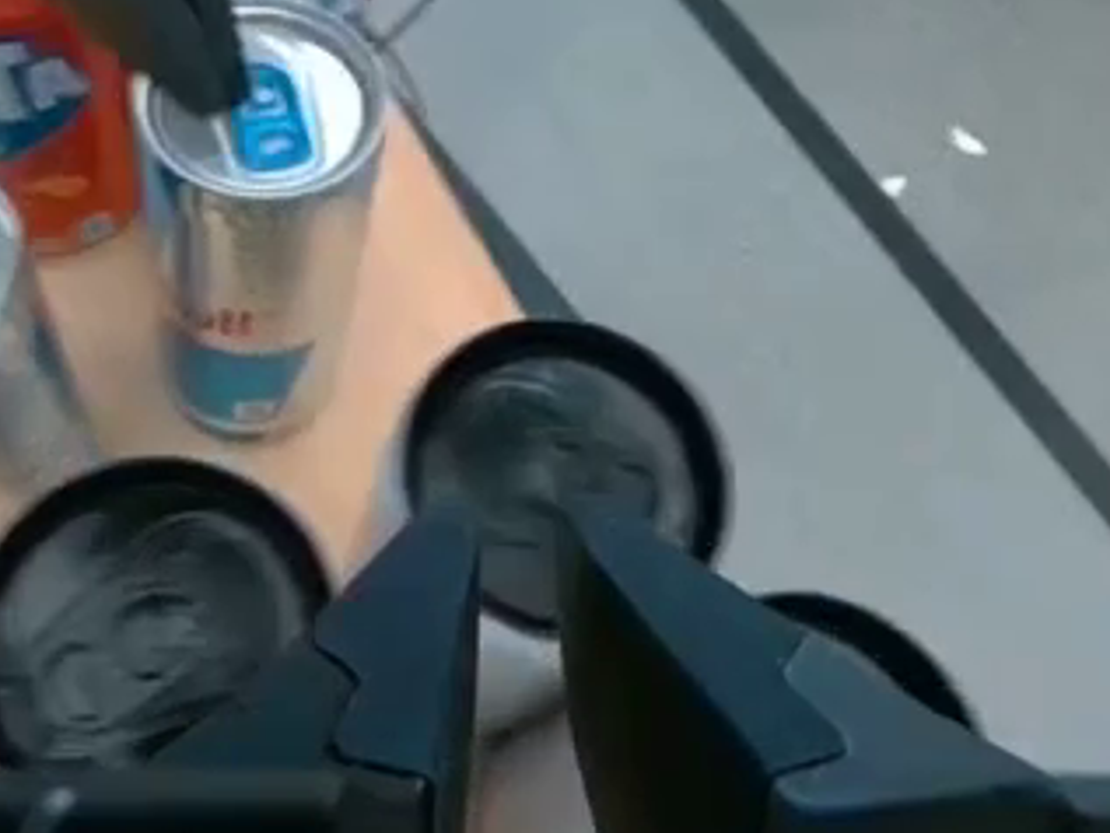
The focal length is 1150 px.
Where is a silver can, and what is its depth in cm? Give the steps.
Location: (260, 173)
Endpoints: (148, 213), (369, 213)
Apparent size = 369 - 148 = 221 px
Physical size ≈ 4.7 cm
Distance = focal length · physical size / apparent size = 1150 · 4.7 / 221 = 24.5 cm
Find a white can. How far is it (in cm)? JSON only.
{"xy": [555, 418], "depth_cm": 18.9}
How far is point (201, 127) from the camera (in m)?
0.227
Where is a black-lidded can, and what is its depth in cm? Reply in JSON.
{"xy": [152, 586], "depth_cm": 16.7}
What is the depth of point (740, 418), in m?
1.500
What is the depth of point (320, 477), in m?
0.339
